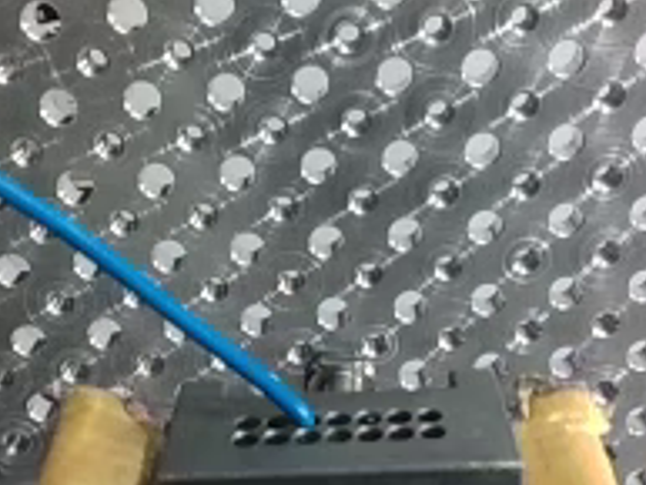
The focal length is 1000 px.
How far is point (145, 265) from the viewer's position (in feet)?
0.84

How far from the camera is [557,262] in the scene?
0.848 feet

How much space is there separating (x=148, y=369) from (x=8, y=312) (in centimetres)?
3.9

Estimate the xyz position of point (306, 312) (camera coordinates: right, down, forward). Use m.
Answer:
(-0.004, 0.018, 0.261)

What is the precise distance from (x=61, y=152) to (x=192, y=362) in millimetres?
65

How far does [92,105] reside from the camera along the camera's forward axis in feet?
0.79

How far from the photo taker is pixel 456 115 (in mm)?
244

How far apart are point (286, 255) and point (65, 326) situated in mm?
61

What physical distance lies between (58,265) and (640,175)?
148 mm

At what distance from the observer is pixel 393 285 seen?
259 millimetres

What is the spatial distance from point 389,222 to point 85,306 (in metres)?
0.08

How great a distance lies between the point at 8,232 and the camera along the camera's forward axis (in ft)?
0.82

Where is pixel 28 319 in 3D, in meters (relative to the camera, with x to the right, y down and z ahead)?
(-0.076, 0.020, 0.260)

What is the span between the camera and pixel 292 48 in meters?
0.24

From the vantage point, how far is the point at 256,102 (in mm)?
241

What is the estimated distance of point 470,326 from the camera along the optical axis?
264 millimetres

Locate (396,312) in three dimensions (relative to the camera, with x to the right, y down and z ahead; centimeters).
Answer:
(1.9, 1.8, 26.3)

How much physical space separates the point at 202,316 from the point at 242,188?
3.6 cm
